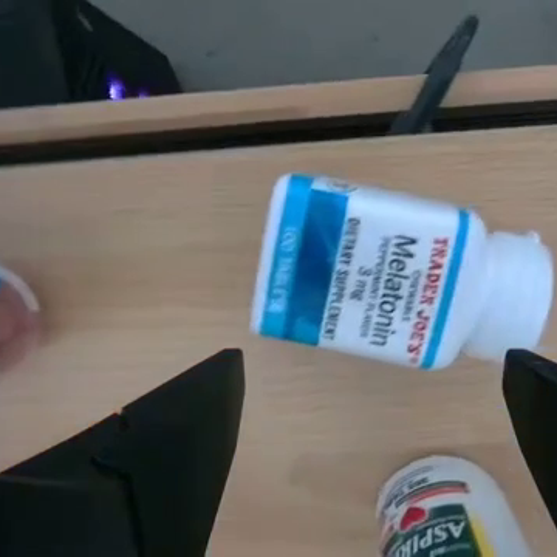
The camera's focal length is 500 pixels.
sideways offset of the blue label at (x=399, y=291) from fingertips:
0.8 cm right.
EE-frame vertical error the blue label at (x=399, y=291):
0.4 cm up.
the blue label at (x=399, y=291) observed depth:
13.9 cm.
